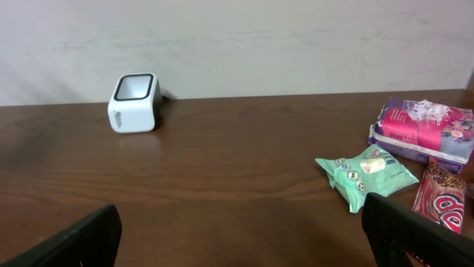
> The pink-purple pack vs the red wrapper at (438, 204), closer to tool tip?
red wrapper
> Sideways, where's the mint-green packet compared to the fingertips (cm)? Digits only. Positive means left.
-17.6
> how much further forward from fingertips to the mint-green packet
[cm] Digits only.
18.7
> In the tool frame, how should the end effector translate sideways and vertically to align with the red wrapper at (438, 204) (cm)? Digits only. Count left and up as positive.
[-24.0, -12.3]
